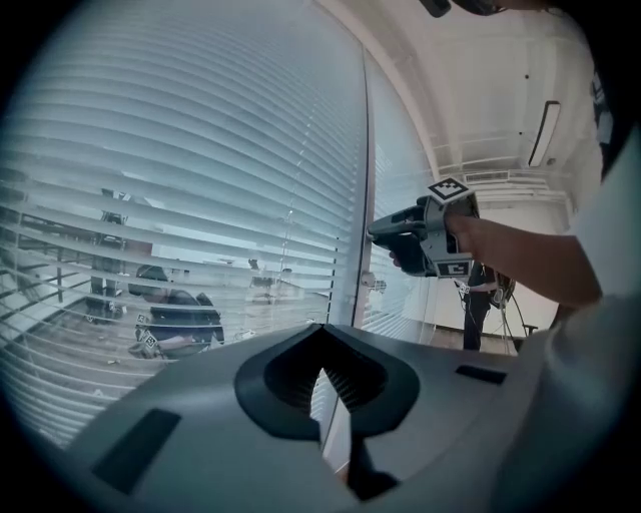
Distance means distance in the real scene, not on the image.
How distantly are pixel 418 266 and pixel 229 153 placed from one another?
32.7cm

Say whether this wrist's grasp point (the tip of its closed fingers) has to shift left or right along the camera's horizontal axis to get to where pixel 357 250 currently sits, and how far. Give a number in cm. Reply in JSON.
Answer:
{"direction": "right", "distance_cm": 6.5}

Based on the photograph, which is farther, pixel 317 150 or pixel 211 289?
pixel 317 150

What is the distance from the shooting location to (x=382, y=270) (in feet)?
1.321

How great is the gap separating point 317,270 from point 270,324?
10.7 cm

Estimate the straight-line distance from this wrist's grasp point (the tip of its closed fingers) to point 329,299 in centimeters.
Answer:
15.0

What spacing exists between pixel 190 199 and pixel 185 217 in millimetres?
20

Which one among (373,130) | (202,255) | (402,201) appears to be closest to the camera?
(202,255)

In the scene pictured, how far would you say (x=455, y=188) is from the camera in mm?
182

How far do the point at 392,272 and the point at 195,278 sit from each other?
0.483 m

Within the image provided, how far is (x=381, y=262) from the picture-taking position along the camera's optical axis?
0.397 metres

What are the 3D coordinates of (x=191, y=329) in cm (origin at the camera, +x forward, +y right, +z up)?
(12.3, -13.9, -7.9)

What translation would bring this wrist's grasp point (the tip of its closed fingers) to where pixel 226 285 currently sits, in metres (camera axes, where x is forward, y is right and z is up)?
(0.041, -0.113, 0.020)

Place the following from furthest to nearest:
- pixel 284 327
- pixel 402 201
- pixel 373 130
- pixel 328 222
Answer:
pixel 402 201
pixel 373 130
pixel 328 222
pixel 284 327

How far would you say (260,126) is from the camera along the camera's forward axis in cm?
16.6

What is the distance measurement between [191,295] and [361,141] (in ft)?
1.467

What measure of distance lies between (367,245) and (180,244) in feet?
1.013

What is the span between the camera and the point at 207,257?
0.138m

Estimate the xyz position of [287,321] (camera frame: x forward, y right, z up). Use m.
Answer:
(0.203, -0.048, -0.094)

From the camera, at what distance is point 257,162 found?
0.171 metres

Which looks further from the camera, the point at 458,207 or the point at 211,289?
the point at 458,207

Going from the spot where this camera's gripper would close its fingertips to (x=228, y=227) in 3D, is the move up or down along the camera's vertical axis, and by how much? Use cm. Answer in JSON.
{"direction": "up", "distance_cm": 8.4}

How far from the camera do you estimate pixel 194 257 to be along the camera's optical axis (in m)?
0.129

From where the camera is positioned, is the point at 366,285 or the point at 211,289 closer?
the point at 211,289

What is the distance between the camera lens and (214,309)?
0.463ft

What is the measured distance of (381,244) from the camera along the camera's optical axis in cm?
29.3

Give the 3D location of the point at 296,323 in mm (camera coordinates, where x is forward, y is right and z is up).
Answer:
(213, -36, -101)
